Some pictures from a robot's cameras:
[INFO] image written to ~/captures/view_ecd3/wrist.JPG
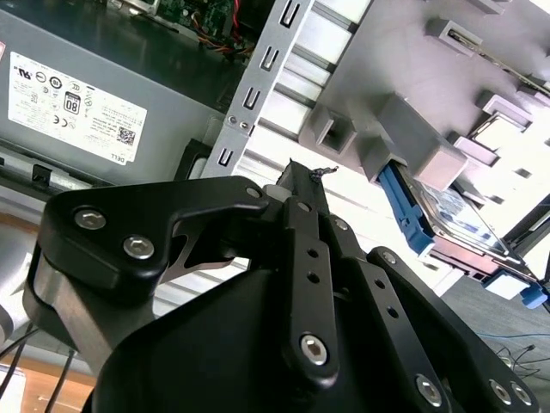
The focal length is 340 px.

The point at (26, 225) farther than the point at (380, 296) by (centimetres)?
35.3 centimetres
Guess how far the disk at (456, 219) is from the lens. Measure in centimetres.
27.9 centimetres
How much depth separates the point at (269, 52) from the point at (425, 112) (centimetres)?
17.7 centimetres
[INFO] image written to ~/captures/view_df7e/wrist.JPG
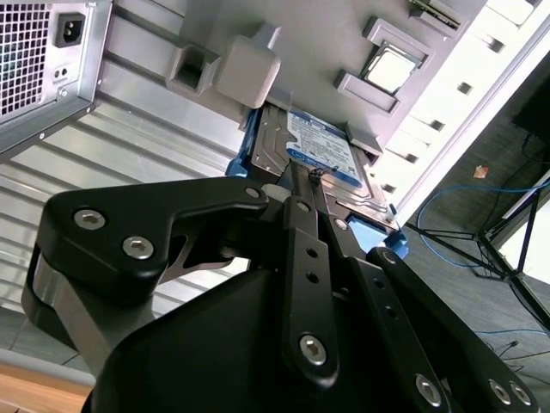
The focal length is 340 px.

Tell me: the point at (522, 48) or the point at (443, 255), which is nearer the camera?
the point at (522, 48)
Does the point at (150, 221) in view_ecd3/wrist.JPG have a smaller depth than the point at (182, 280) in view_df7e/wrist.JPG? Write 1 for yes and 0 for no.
1
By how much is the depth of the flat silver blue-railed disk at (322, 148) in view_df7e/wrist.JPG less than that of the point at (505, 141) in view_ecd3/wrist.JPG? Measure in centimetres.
9.2 centimetres
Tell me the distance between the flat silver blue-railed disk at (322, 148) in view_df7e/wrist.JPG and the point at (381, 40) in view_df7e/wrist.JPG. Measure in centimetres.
10.8 centimetres
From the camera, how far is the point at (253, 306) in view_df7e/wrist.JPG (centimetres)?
7.7 centimetres
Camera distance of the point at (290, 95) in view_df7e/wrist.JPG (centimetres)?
30.9 centimetres
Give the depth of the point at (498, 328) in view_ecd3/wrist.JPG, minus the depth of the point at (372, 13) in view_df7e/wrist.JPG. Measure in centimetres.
144.0 centimetres
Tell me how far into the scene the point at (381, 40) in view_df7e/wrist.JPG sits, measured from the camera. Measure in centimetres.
27.8 centimetres
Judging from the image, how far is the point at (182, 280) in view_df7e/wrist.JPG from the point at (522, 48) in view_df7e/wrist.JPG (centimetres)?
44.1 centimetres
